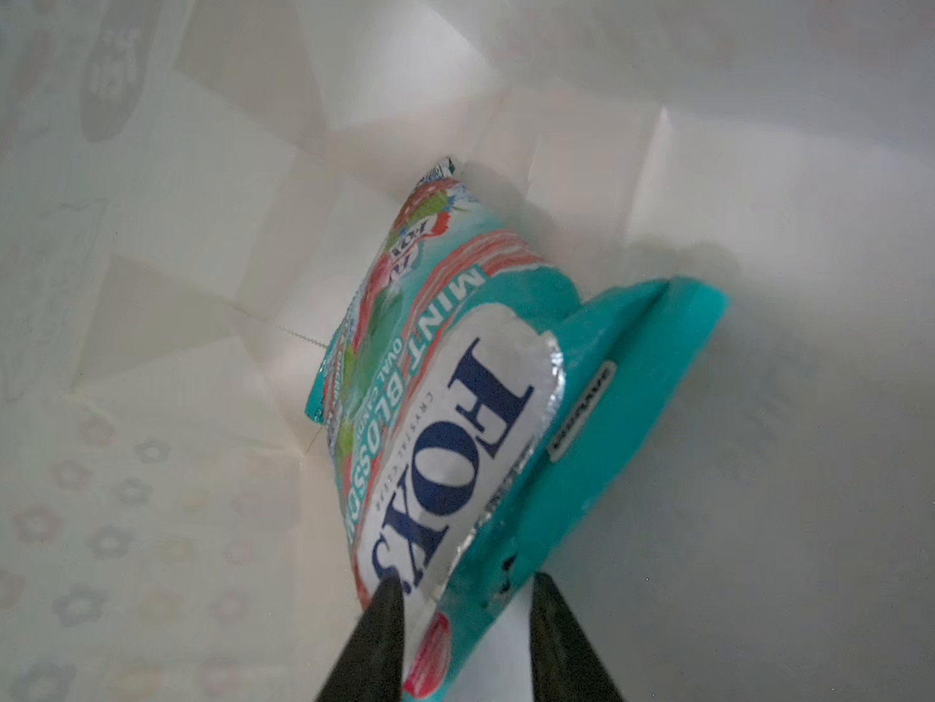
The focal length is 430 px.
Before grasping the teal pouch located at (472, 426), what lateral and vertical alignment move is needed (metres)? Tell me briefly.
0.00 m to the right and 0.03 m up, then it's aligned.

What depth does the camera see the teal pouch located at (472, 426) at (metres)? Tell me briefly.
The depth is 0.10 m.

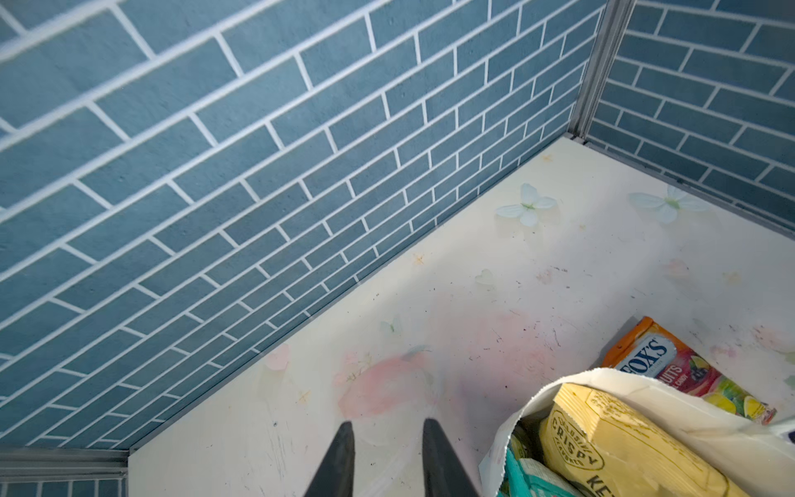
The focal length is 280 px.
Before grasping the yellow chips bag located at (611, 434), what lateral and vertical alignment move is needed (metres)? Tell me briefly.
0.15 m to the right and 0.09 m down, then it's aligned.

What depth does the camera see the yellow chips bag located at (611, 434) at (metres)? Tell me briefly.
The depth is 0.19 m.

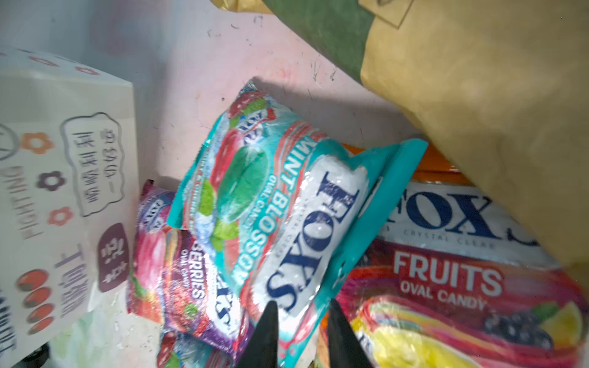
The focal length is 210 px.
Before grasping the yellow-green chips bag located at (478, 80), what lateral and vertical alignment move is needed (metres)? Tell me briefly.
0.06 m to the right and 0.09 m up, then it's aligned.

What depth does the camera see the yellow-green chips bag located at (478, 80) at (metres)? Tell me briefly.
The depth is 0.06 m.

